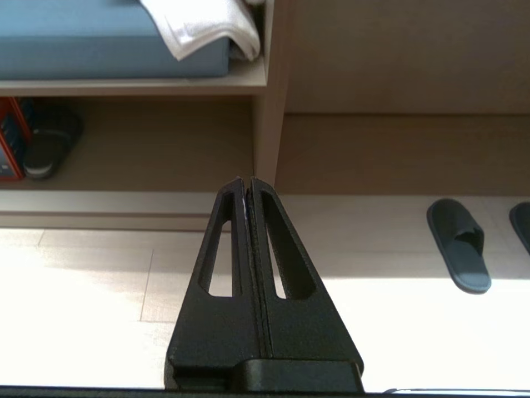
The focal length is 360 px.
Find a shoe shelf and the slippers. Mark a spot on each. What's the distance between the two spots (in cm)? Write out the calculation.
Shoe shelf: pixel (107, 203), depth ~ 94.6 cm
Slippers: pixel (460, 245), depth ~ 89.0 cm
Offset in the image plane ~ 89.2 cm
Depth offset = 94.6 - 89.0 = 5.6 cm
Total distance = sqrt(offset in the image plane**2 + depth offset**2) = sqrt(89.2**2 + 5.6**2) = 89.4 cm
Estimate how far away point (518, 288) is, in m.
0.837
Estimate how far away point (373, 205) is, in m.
1.012
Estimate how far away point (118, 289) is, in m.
0.869
